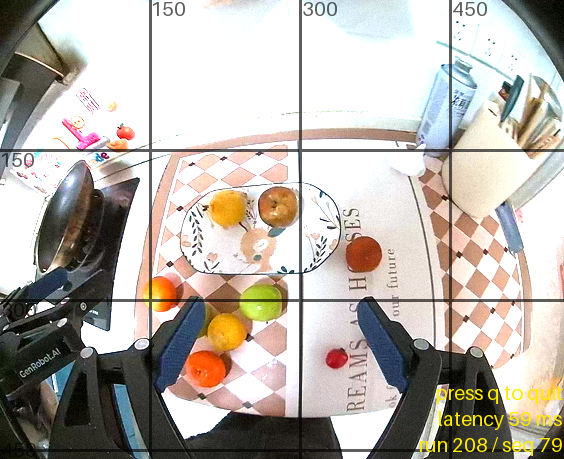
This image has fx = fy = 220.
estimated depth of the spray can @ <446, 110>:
26.4 cm
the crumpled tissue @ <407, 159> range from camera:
37.6 cm
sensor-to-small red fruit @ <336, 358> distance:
27.1 cm
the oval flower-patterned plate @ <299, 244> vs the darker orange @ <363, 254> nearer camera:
the darker orange
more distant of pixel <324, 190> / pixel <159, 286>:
pixel <324, 190>
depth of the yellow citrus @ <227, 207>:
33.7 cm
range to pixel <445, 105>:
25.8 cm
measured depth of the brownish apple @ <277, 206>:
32.2 cm
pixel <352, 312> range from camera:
31.2 cm
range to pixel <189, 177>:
45.7 cm
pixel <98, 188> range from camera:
53.0 cm
